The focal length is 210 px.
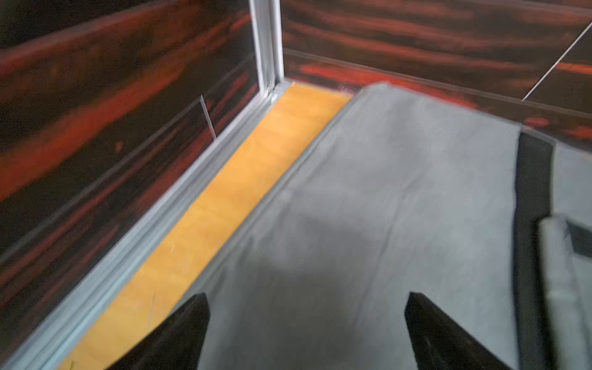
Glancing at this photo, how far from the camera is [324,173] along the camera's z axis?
0.742 feet

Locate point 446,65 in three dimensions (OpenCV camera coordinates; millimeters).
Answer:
(237, -179, 332)

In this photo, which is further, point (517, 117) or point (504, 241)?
point (517, 117)

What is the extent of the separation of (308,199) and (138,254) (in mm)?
204

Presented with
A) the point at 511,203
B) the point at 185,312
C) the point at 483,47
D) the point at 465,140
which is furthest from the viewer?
the point at 483,47

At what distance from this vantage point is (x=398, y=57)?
348mm

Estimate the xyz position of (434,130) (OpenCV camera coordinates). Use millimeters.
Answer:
(184, -69, 279)

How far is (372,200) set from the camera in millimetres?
186

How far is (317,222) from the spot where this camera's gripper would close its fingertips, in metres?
0.098

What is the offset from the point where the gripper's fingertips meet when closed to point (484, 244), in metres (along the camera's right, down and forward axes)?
(0.139, -0.009, 0.059)

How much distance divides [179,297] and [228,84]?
31.6 centimetres

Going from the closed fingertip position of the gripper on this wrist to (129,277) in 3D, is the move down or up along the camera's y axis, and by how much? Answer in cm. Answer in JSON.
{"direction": "down", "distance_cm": 4.2}

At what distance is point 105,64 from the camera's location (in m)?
0.202

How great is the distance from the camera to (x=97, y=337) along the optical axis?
19.0 centimetres

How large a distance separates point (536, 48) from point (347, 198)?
34.5 centimetres

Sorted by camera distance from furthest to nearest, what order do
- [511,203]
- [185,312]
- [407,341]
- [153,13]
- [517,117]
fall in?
[517,117] → [153,13] → [511,203] → [407,341] → [185,312]

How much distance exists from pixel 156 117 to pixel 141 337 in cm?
22.8

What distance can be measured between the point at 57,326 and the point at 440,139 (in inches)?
17.99

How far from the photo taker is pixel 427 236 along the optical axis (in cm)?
16.0

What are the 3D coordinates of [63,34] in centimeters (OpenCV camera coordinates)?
(-19.3, -11.6, 17.0)

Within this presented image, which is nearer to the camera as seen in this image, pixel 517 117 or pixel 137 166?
pixel 137 166

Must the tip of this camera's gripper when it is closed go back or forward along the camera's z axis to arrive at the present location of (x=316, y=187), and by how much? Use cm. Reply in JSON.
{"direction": "forward", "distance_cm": 12.2}

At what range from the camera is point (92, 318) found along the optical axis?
202mm

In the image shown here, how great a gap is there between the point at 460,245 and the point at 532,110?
341 mm

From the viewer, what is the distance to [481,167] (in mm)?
208

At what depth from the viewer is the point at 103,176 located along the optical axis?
0.759 feet

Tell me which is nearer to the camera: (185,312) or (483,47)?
(185,312)
